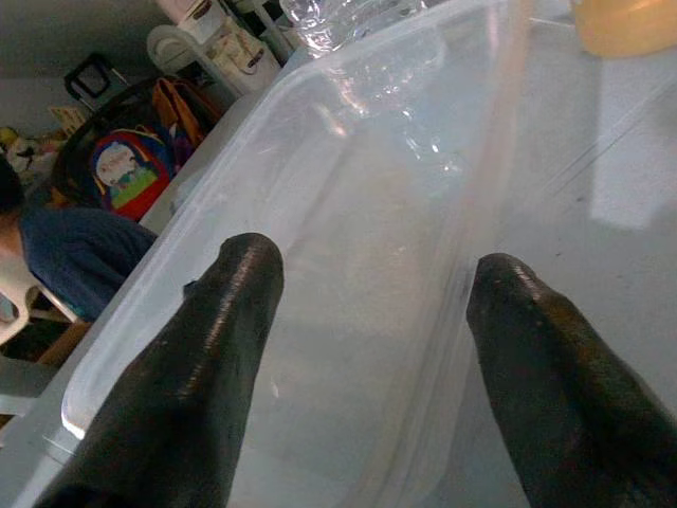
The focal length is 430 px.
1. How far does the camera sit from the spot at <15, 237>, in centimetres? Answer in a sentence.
That's 87.6cm.
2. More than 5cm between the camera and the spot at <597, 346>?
yep
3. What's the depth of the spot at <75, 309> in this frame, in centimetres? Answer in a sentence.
That's 87.3cm.
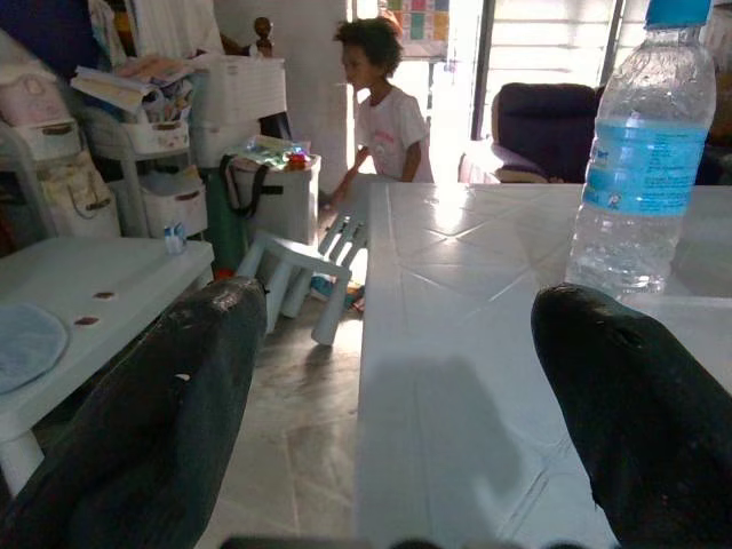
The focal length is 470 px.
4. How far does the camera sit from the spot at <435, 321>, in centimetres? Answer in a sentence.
That's 35.2cm.
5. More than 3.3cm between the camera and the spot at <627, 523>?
yep
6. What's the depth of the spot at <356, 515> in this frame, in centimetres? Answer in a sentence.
That's 19.6cm.
